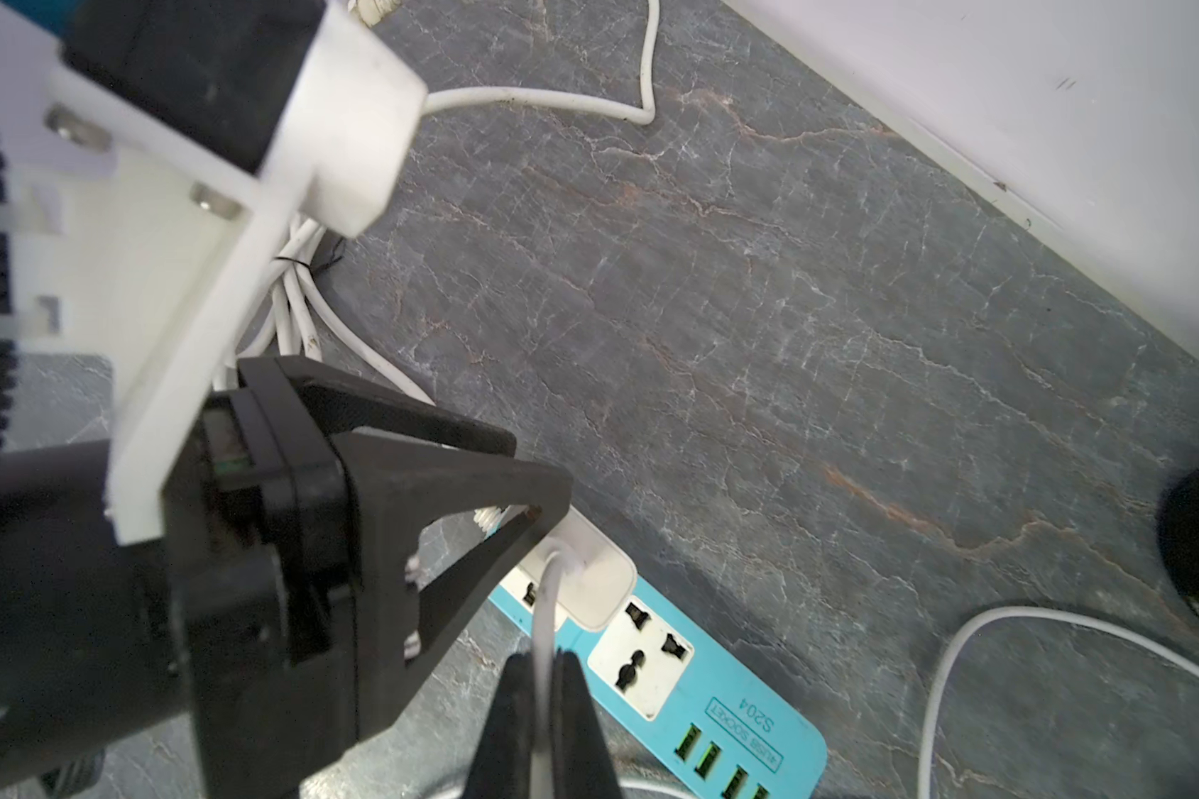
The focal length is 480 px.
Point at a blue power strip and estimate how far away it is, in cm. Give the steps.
Location: (725, 734)
Endpoints: (654, 754), (739, 662)
Size in the image = sqrt((739 - 654)^2 + (754 - 662)^2) = 125 px
True size ≈ 4.8 cm
Depth = focal length * true size / size in the image = 480 * 4.8 / 125 = 18.4 cm
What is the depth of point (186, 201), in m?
0.07
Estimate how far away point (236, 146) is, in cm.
6.9
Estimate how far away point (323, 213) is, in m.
0.08
